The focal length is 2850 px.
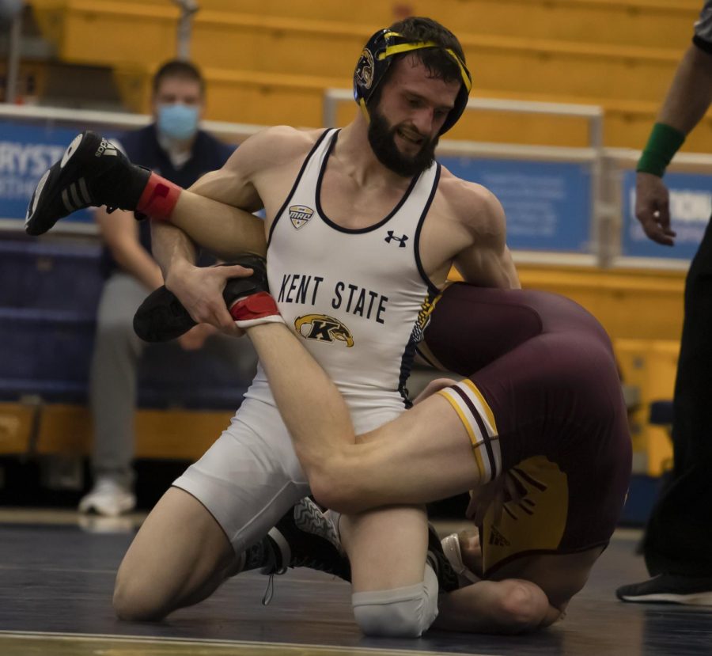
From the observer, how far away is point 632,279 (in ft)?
43.3

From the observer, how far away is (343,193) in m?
6.37

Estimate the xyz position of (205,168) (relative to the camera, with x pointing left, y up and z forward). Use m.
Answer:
(0.63, 0.66, 11.87)

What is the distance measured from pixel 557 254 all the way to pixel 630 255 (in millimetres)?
417

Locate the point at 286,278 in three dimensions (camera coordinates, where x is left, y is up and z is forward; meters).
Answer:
(0.15, 0.11, 6.32)

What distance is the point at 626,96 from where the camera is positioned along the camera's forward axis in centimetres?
1867

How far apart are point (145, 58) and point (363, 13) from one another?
1.80 m

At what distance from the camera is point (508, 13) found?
19.0 metres

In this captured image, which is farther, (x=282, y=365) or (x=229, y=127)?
(x=229, y=127)

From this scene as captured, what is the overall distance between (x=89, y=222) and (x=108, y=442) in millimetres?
1360

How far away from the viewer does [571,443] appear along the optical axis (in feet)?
19.9

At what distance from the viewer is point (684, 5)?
1953cm

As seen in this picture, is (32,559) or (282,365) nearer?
(282,365)

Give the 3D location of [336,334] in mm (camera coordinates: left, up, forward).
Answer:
(42, -14, 6234)

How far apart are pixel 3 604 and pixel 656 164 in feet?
8.30

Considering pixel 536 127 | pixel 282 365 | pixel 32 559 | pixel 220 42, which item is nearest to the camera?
pixel 282 365

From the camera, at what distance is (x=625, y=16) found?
19297mm

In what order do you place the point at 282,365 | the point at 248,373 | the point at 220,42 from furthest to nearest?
the point at 220,42
the point at 248,373
the point at 282,365

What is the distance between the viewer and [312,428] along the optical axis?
5930 millimetres

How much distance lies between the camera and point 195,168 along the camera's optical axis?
38.9ft

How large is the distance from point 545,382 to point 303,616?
89 cm

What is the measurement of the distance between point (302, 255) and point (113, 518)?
513 centimetres

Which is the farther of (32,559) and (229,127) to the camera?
(229,127)
